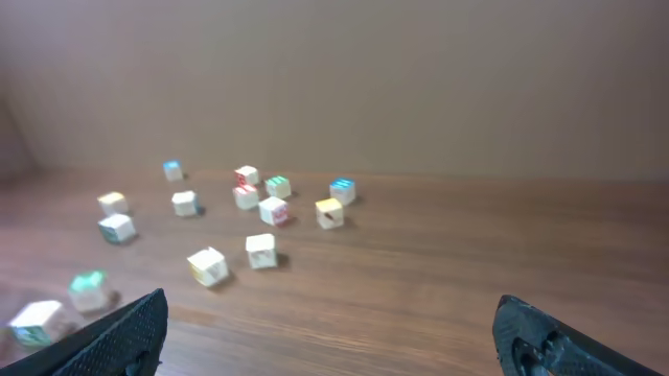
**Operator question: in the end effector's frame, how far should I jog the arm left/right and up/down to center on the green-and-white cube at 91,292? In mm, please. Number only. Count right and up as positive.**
[-264, -187]

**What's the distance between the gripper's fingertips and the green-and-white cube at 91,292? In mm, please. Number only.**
387

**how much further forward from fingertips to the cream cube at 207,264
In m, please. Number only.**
0.239

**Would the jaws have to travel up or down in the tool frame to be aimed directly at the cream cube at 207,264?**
down

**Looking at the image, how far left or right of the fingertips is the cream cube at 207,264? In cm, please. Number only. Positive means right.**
-14.2

